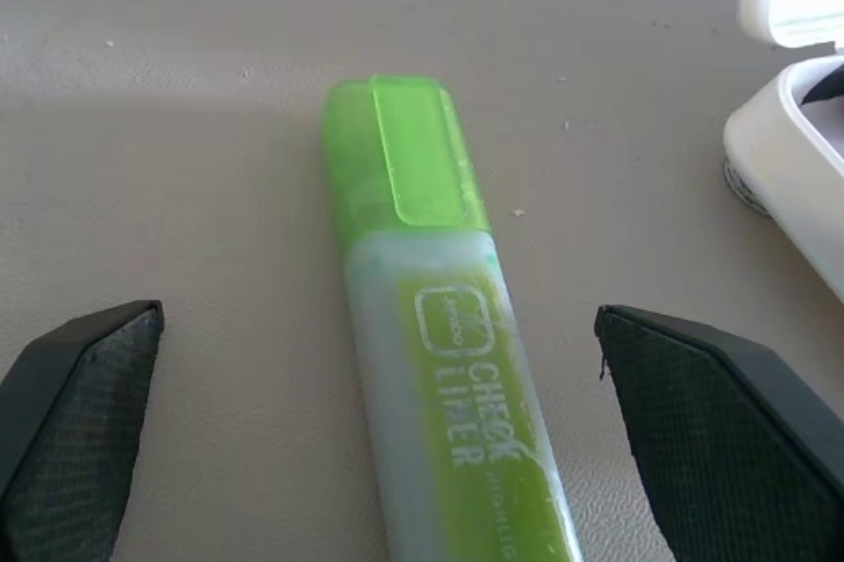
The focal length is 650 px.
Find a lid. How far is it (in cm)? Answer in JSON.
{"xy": [402, 174], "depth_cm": 10.5}
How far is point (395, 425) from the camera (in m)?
0.086
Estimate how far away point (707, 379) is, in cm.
7.3
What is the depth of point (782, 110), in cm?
12.5
